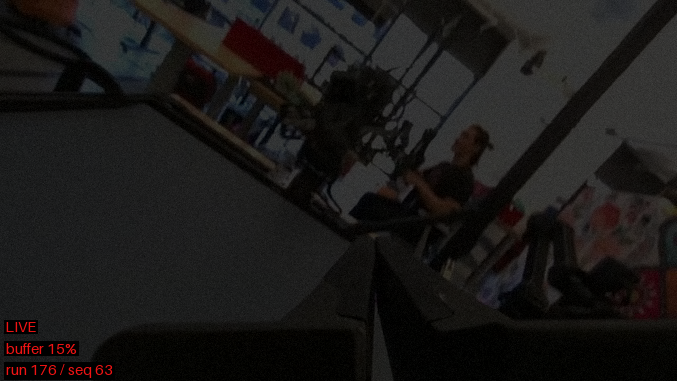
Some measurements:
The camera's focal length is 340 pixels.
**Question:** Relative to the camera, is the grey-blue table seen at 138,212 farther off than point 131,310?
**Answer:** yes

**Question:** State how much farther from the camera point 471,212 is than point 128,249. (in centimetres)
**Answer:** 42.1 cm

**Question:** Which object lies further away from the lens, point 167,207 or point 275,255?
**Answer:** point 275,255

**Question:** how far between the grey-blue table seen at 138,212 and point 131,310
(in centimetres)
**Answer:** 15.3 cm

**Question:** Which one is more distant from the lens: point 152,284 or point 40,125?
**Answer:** point 40,125

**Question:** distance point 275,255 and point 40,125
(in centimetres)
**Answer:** 34.9 cm

